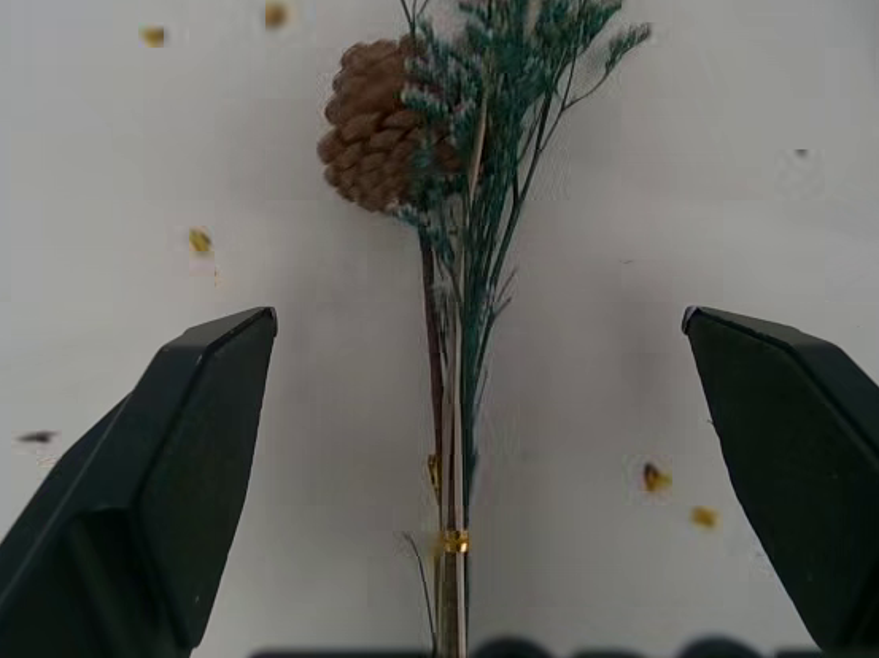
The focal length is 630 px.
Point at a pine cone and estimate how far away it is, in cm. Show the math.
Position in the image: (366, 153)
Edges: (359, 203), (390, 42)
Size in pixels = sqrt((390 - 359)^2 + (203 - 42)^2) = 164 px
Real size ≈ 3.7 cm
Depth = focal length * real size / size in pixels = 630 * 3.7 / 164 = 14.2 cm
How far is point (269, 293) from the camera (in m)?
0.156
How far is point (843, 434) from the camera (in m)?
0.067
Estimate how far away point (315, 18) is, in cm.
17.1
